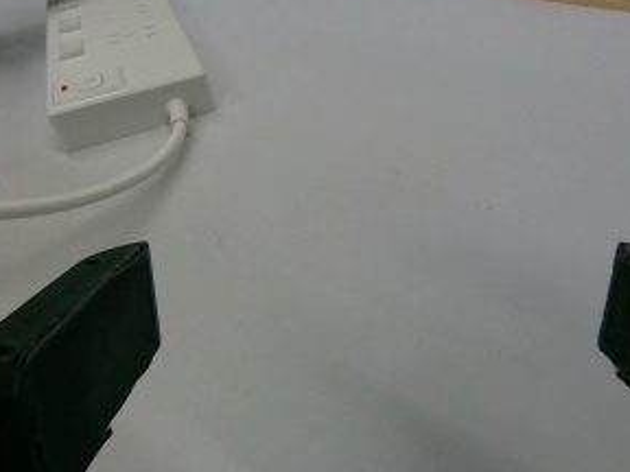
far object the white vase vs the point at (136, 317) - No white vase in this image.
